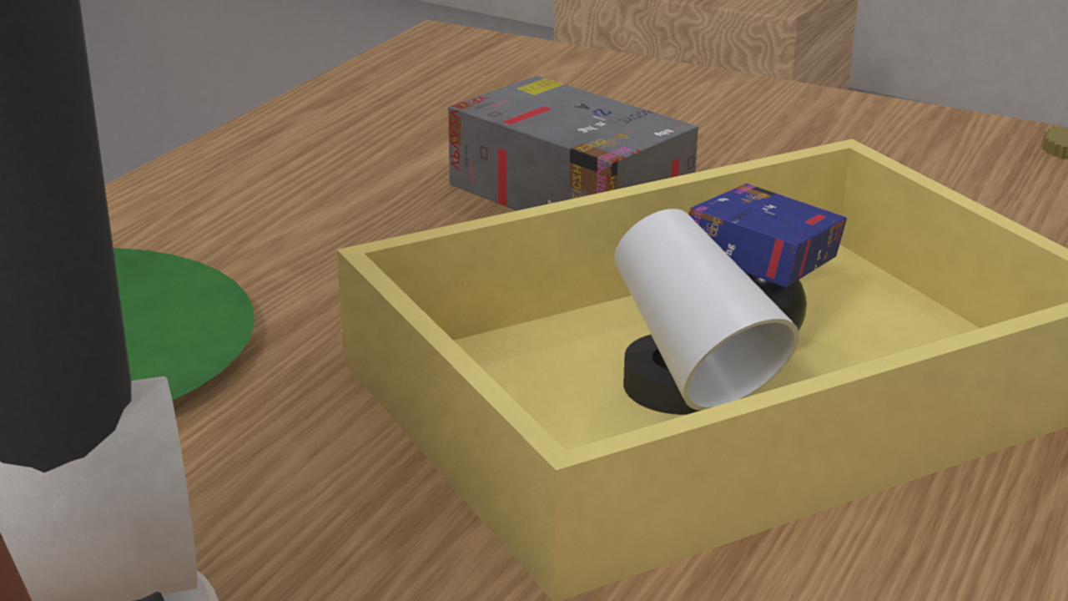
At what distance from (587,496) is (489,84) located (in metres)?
0.724

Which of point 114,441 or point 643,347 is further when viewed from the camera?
point 643,347

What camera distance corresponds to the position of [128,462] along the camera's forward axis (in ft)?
1.962

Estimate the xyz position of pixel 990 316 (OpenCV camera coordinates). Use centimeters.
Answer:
(28.4, 1.0, 95.7)

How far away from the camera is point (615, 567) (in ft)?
2.422

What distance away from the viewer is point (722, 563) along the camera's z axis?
2.482 feet

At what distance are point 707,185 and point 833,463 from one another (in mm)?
267

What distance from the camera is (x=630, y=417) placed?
0.870m

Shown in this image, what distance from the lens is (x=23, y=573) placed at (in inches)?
23.16

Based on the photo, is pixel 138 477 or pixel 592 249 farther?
pixel 592 249

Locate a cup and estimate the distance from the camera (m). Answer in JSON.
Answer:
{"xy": [702, 310], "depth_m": 0.818}

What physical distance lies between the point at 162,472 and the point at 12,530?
2.32 inches

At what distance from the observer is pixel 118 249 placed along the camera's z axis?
3.380 ft

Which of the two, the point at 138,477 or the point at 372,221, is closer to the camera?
the point at 138,477

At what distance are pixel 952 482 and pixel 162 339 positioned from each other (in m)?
0.473

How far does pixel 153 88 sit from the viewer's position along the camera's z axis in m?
3.382

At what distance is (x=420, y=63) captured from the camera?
56.10 inches

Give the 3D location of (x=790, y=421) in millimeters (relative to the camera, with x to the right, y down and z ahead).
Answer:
(126, 60, 756)
